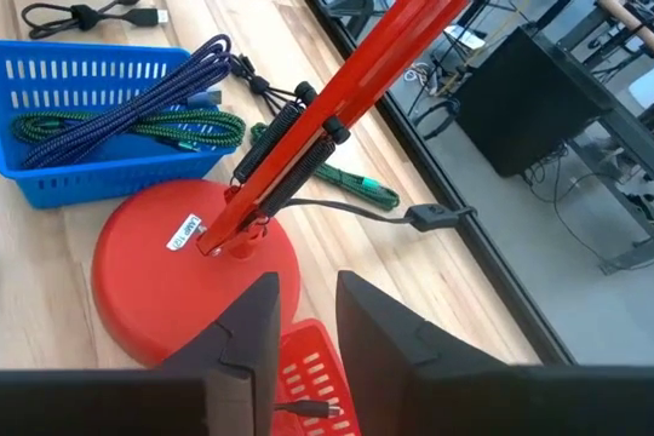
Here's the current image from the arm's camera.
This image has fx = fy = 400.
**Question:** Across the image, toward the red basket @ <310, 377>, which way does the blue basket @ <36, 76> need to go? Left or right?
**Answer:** Right.

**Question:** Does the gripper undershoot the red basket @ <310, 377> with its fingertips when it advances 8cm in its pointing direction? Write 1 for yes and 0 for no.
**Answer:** 1

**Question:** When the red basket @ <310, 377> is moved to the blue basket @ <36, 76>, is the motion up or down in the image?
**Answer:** Up.

